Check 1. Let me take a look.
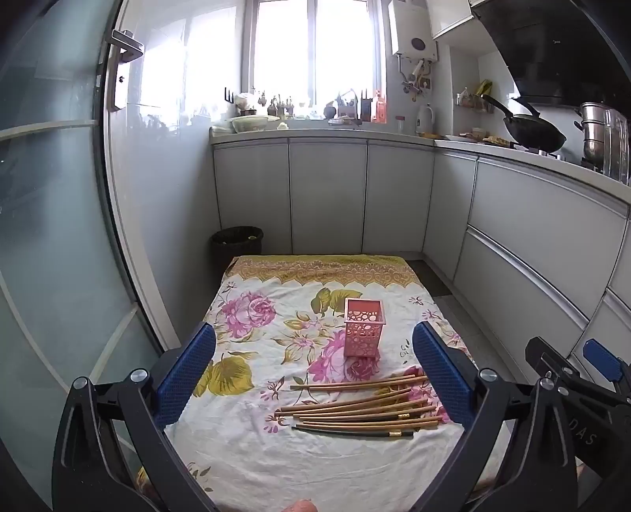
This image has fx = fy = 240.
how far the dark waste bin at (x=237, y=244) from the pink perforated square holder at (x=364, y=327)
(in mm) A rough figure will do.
Roughly 755 mm in a straight line.
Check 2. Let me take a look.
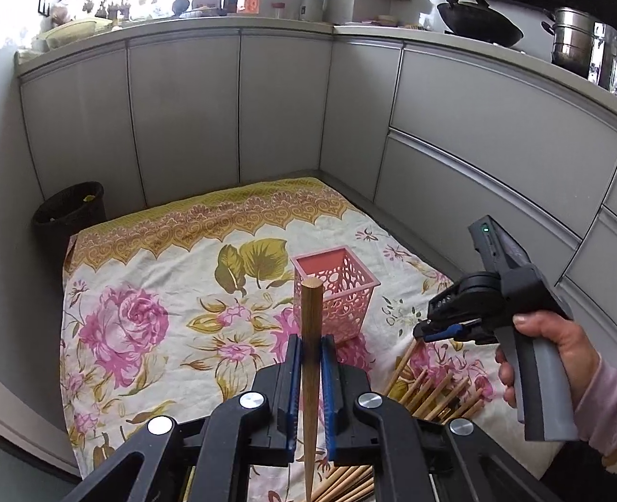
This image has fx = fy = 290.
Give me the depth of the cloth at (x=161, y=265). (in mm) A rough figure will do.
The depth is 450 mm.
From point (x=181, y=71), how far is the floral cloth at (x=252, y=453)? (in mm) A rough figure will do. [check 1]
About 1158 mm, straight-line.
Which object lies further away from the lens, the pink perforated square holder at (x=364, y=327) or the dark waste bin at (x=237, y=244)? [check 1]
The dark waste bin, by depth.
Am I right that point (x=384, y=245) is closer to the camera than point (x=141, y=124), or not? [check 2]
yep
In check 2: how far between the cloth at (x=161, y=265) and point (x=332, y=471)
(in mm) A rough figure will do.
~397 mm
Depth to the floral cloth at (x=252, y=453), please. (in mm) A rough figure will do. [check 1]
That's 275 mm.
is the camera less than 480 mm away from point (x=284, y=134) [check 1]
nope
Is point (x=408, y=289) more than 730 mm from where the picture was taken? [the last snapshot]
nope
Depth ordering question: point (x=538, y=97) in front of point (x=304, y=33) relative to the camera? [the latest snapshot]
yep
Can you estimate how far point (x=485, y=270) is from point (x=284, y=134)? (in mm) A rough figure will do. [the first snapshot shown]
Estimated: 1119 mm.
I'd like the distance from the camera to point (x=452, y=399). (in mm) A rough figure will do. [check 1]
About 70 mm.
